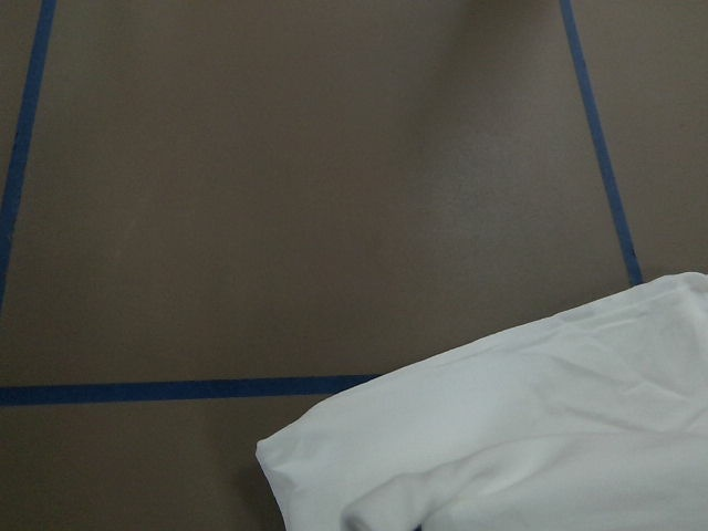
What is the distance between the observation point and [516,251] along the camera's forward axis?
288mm

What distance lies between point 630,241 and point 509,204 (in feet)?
0.240

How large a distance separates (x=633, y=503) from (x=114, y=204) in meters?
0.298

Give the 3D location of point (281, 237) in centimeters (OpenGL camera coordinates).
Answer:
(-3.9, 1.7, -27.7)

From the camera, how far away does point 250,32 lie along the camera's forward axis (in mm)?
319

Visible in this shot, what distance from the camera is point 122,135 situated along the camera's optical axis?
0.288 meters

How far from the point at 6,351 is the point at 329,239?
0.167m

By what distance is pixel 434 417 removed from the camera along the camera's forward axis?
248 mm

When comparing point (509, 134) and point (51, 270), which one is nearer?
point (51, 270)

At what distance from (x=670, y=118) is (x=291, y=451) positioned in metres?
0.307

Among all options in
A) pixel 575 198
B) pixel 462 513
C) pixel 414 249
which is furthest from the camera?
pixel 575 198

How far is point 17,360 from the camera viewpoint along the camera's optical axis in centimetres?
24.6

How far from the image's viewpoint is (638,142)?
0.320 meters

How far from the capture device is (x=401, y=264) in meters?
0.278

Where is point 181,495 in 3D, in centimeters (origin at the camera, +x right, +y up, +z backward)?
(-7.8, -10.3, -23.3)

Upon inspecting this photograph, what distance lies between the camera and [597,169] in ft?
1.020

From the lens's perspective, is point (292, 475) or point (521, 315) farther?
point (521, 315)

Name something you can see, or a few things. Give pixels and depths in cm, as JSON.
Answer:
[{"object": "cloth", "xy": [553, 431], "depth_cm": 25.4}]
